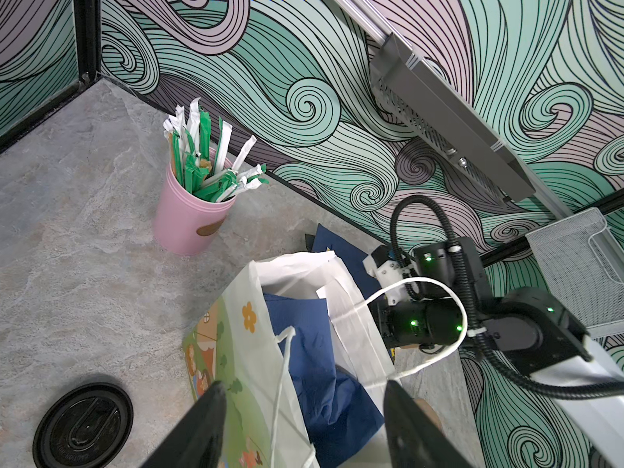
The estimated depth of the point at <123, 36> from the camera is 54 centimetres.
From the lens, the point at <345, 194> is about 79 centimetres away.
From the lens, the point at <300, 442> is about 19 centimetres away.
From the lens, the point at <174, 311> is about 42 centimetres away.
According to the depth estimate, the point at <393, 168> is 72 centimetres from the camera.
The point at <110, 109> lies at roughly 53 centimetres from the camera.
